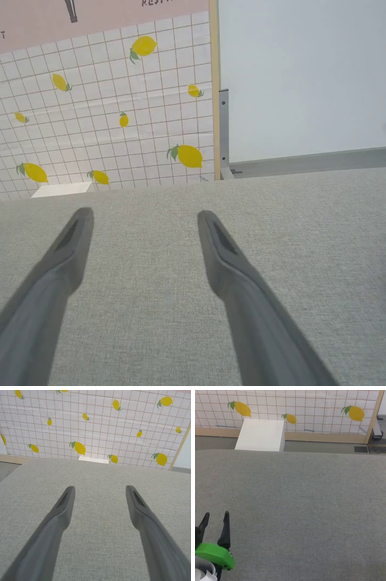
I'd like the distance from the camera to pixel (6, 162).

About 34.6 in.

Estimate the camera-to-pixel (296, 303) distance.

About 8.9 in.

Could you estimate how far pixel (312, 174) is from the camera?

About 17.3 in.

